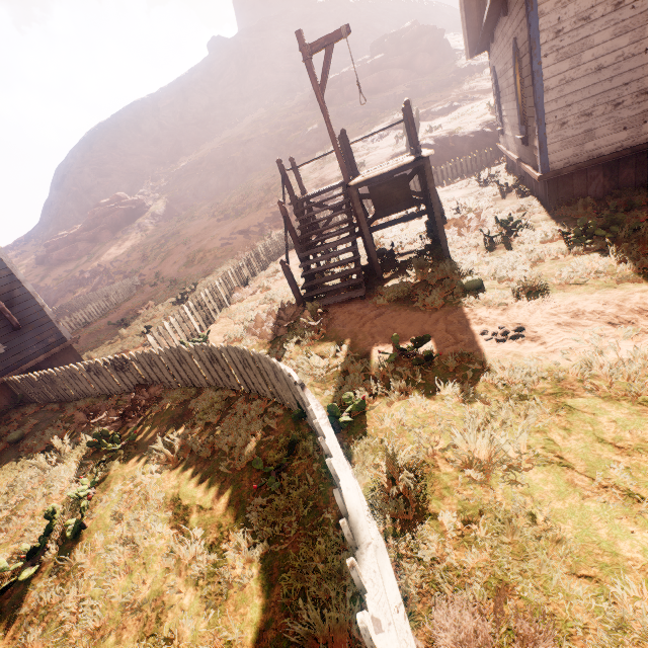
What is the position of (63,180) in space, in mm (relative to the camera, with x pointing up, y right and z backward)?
(24652, -44861, -55750)

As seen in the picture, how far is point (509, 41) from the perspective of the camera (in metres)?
8.99

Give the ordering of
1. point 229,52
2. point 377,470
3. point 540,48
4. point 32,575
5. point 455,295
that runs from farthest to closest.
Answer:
point 229,52 → point 540,48 → point 455,295 → point 32,575 → point 377,470

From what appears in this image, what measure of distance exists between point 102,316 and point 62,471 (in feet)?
59.0

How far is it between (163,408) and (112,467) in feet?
4.88

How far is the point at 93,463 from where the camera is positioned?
5641 millimetres

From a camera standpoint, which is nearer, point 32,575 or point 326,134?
point 32,575

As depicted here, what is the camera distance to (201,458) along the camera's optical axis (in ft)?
15.5

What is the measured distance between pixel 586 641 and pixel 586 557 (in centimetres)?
51

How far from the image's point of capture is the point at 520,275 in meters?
5.78

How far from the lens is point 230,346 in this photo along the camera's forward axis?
528 cm

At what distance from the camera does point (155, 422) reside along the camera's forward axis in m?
6.26

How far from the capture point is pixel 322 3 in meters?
60.4

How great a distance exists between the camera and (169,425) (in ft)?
19.6

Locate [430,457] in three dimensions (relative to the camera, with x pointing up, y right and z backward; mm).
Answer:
(-1373, 1102, -3342)

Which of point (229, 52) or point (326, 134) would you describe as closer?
point (326, 134)

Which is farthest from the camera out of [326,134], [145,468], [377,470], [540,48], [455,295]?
[326,134]

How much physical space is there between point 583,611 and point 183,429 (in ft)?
18.0

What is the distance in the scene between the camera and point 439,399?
157 inches

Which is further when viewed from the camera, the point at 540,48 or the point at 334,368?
the point at 540,48

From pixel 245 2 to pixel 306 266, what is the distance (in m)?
88.6

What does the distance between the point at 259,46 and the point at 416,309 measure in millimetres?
73757

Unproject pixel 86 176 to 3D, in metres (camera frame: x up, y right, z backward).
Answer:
(24.78, -39.94, -54.50)
